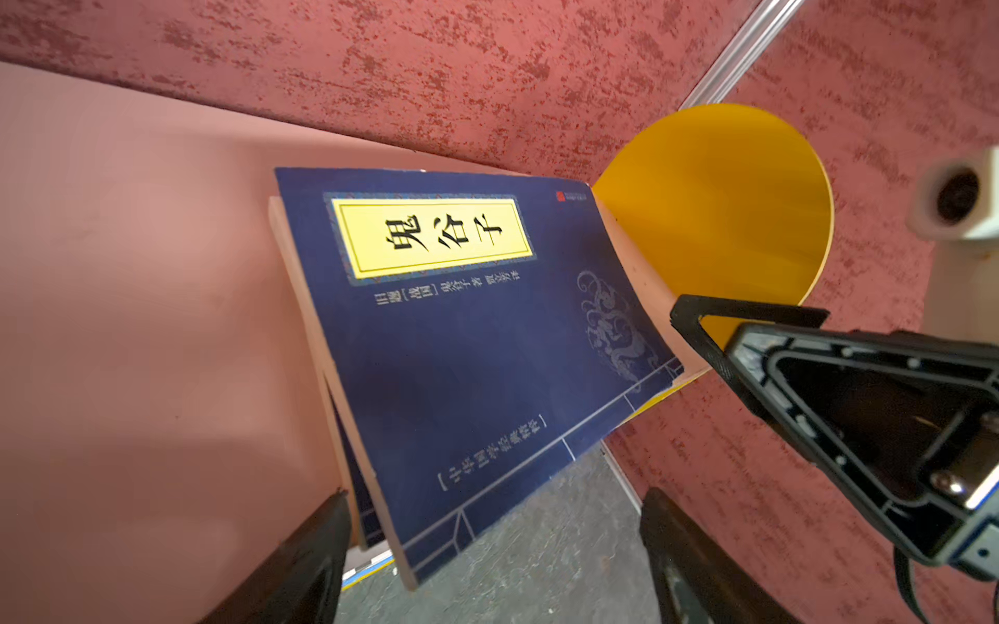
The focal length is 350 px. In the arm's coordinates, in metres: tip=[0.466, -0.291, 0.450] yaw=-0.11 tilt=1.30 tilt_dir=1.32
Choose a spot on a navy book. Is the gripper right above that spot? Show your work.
Navy book: pixel (490, 349)
Where the gripper would land: (476, 522)
Offset right in the picture ≈ 0.001 m
Offset up in the picture ≈ 0.056 m
Picture right, in the arm's axes = (cos(yaw), sin(yaw)) = (cos(-0.11), sin(-0.11)) = (0.994, -0.110)
Picture up, in the arm's axes = (-sin(yaw), cos(yaw)) = (0.110, 0.994)
Move = offset right × picture right + offset up × picture up = 0.001 × (0.994, -0.110) + 0.056 × (0.110, 0.994) = (0.007, 0.056) m
Goal = tip + move = (0.466, -0.291) + (0.007, 0.056) = (0.473, -0.235) m
Length of the move = √(0.007² + 0.056²) = 0.056 m
Lined up (within 0.02 m)? 0.056 ≥ 0.02, so no
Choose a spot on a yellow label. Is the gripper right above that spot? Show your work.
Yellow label: pixel (400, 235)
Where the gripper would land: (476, 522)
Offset right in the picture ≈ -0.045 m
Offset up in the picture ≈ 0.087 m
Picture right, in the arm's axes = (cos(yaw), sin(yaw)) = (cos(-0.11), sin(-0.11)) = (0.994, -0.110)
Picture up, in the arm's axes = (-sin(yaw), cos(yaw)) = (0.110, 0.994)
Move = offset right × picture right + offset up × picture up = -0.045 × (0.994, -0.110) + 0.087 × (0.110, 0.994) = (-0.035, 0.091) m
Goal = tip + move = (0.466, -0.291) + (-0.035, 0.091) = (0.431, -0.200) m
Length of the move = √((-0.035)² + 0.091²) = 0.097 m
Lined up (within 0.02 m)? 0.097 ≥ 0.02, so no
